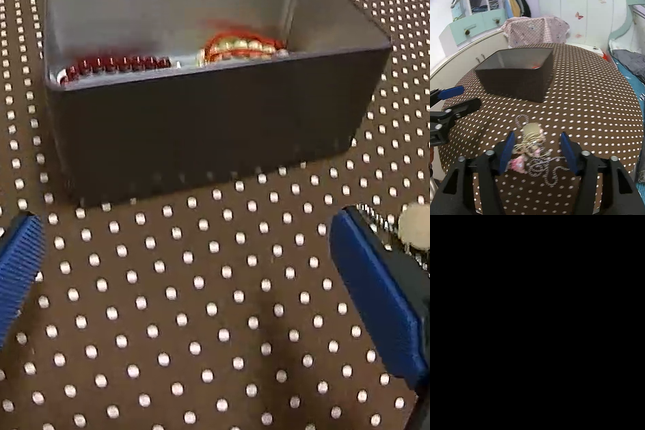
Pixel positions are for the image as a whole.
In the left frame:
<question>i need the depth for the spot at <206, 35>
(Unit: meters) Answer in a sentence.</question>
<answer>The spot at <206, 35> is at a depth of 0.226 meters.</answer>
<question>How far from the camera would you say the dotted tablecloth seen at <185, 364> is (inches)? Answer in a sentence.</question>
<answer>The dotted tablecloth seen at <185, 364> sits 5.7 inches from the camera.</answer>
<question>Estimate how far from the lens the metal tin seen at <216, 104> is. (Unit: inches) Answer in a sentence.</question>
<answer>In camera coordinates, the metal tin seen at <216, 104> has a depth of 5.8 inches.</answer>
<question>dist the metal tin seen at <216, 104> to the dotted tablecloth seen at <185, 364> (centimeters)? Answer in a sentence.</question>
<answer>distance from the metal tin seen at <216, 104> to the dotted tablecloth seen at <185, 364> is roughly 9.3 centimeters</answer>
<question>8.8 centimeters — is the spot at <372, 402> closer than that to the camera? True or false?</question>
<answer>False</answer>
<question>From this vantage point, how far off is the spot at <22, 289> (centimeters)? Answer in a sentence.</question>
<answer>The spot at <22, 289> appears at a camera distance of 10.1 centimeters.</answer>
